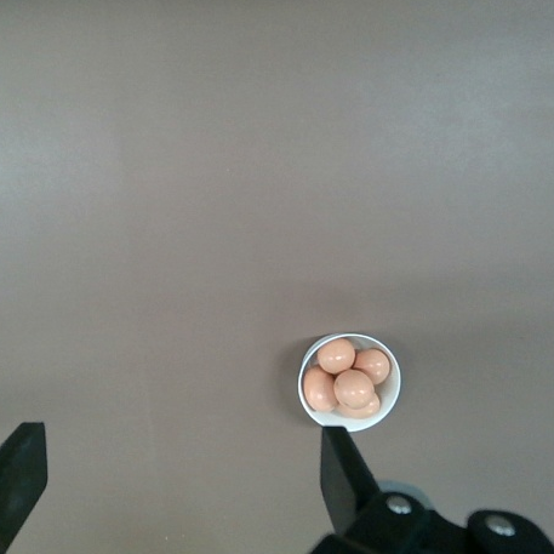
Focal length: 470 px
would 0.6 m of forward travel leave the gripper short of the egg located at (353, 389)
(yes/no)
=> no
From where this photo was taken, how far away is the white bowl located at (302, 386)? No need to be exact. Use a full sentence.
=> From the lens, the white bowl located at (302, 386) is about 0.56 m away.
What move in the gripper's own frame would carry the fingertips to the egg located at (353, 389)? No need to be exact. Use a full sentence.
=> Measured from the fingertips in the gripper frame, the egg located at (353, 389) lies 0.16 m to the right, 0.12 m down and 0.33 m forward.
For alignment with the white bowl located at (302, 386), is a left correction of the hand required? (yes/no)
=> no
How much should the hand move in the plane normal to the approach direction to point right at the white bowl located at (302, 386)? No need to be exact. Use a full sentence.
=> The sideways and vertical offset from the gripper's axis to the white bowl located at (302, 386) is 0.11 m to the right and 0.13 m down.
